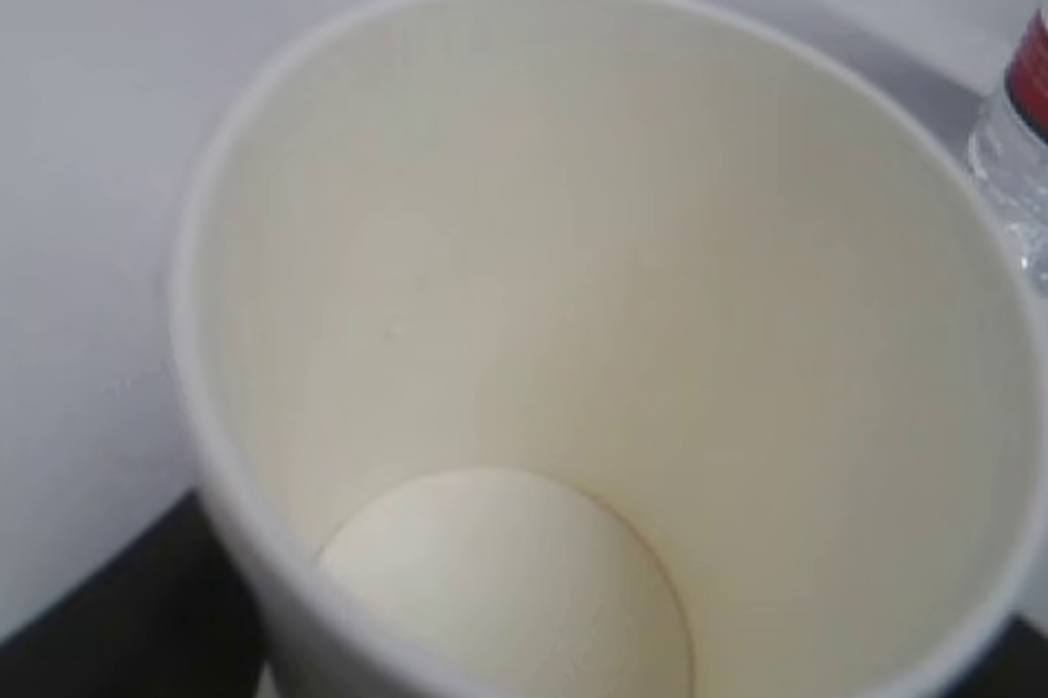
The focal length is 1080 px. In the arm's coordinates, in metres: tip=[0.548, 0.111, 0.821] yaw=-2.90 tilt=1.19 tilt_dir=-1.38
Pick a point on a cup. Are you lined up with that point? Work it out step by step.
Cup: at (613, 351)
Going straight down, the gripper lands at: (502, 667)
Gap right in the image ≈ 0.010 m
Gap up in the image ≈ 0.026 m
Image right, in the arm's axes = (cos(yaw), sin(yaw)) = (cos(-2.90), sin(-2.90)) = (-0.971, -0.239)
Image up, in the arm's axes = (-sin(yaw), cos(yaw)) = (0.239, -0.971)
Move = gap right × image right + gap up × image up = 0.010 × (-0.971, -0.239) + 0.026 × (0.239, -0.971) = (-0.003, -0.028) m
Target = tip + move = (0.548, 0.111) + (-0.003, -0.028) = (0.545, 0.083) m
Distance to move = √((-0.003)² + (-0.028)²) = 0.028 m
Lined up (within 0.02 m)? 0.028 ≥ 0.02, so no
